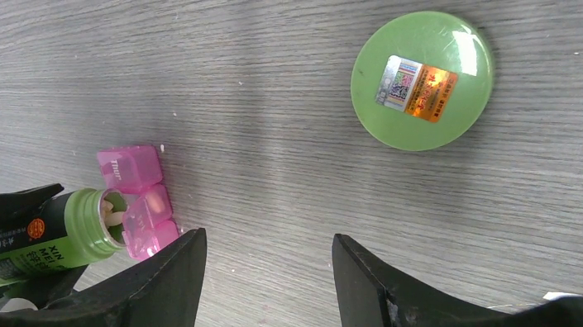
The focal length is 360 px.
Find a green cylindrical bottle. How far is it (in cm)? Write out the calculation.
Location: (60, 239)
Endpoints: (34, 211), (52, 272)
Apparent size = sqrt((52 - 34)^2 + (272 - 211)^2) = 64 px
Real size: about 4.0 cm
Depth = focal length * real size / apparent size = 360 * 4.0 / 64 = 22.5 cm
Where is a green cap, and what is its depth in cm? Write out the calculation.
Location: (423, 65)
Endpoints: (361, 50), (481, 110)
Apparent size = sqrt((481 - 361)^2 + (110 - 50)^2) = 134 px
Real size: about 4.8 cm
Depth = focal length * real size / apparent size = 360 * 4.8 / 134 = 12.9 cm
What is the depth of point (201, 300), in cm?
28.5
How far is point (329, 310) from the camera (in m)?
0.216
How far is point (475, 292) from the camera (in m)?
0.165
